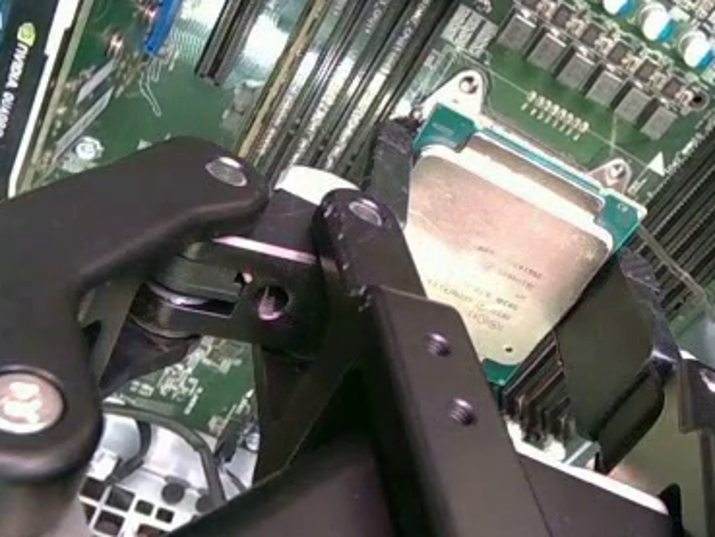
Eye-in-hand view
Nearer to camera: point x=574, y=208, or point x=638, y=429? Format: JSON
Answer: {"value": "point x=638, y=429"}
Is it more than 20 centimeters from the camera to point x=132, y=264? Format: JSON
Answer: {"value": false}
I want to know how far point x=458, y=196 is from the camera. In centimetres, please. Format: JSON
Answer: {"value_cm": 14.0}
